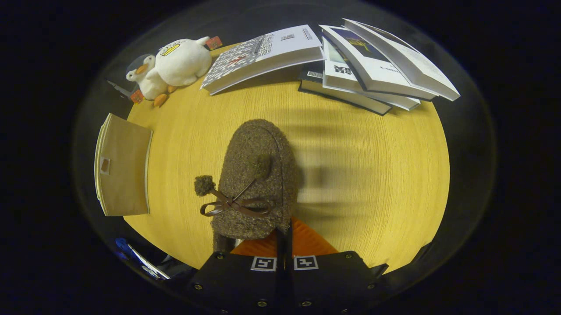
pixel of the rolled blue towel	rolled blue towel not found
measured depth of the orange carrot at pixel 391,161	not in this picture
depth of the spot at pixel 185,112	26.0cm
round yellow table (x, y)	373,183
